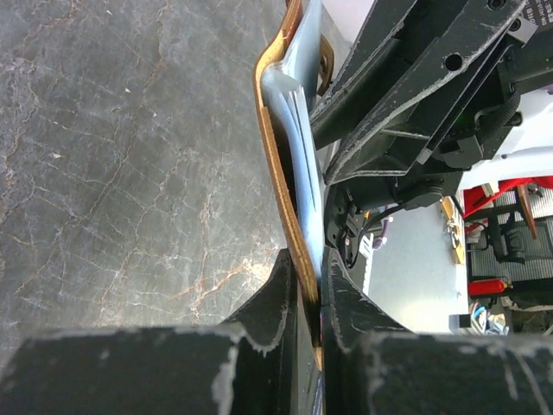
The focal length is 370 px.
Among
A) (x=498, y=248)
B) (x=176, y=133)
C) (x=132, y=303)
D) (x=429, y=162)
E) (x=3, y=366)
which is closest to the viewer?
(x=3, y=366)

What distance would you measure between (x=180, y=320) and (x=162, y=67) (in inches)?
7.58

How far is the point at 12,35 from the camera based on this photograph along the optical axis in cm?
22.5

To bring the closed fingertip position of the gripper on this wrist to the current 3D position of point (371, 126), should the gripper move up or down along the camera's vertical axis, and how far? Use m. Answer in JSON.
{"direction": "up", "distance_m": 0.053}

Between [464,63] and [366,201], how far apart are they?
30.2cm

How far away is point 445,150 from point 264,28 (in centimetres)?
25.2

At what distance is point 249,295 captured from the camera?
0.319 m

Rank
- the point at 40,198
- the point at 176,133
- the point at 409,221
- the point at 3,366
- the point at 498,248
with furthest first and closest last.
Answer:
the point at 498,248, the point at 409,221, the point at 176,133, the point at 40,198, the point at 3,366

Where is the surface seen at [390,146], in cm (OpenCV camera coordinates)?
(6.1, -3.3, 19.6)

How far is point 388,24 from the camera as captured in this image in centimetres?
17.1

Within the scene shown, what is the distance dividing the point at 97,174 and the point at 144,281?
0.074m

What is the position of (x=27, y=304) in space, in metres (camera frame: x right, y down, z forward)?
(-0.125, 0.049, 0.202)

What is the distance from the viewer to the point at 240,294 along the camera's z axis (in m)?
0.311

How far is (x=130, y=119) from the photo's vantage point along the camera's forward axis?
270 mm

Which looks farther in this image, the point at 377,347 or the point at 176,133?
the point at 176,133

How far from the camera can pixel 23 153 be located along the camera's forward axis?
21.6cm

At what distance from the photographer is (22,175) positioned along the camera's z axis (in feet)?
0.699

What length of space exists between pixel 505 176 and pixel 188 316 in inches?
13.40

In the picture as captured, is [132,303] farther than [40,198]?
Yes

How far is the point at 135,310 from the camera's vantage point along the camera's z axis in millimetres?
243

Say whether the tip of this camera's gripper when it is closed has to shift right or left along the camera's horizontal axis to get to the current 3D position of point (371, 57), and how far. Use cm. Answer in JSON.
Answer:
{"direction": "right", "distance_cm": 2.9}

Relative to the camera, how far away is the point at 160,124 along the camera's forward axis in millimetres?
288

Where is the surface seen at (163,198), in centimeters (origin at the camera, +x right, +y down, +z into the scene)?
(-7.9, -0.6, 27.7)

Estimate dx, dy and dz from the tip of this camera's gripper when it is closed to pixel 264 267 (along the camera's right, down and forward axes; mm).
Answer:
(-24, 35, 192)

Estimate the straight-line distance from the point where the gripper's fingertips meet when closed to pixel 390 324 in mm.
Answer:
77

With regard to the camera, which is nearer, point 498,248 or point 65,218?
point 65,218

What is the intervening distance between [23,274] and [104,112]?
0.111 m
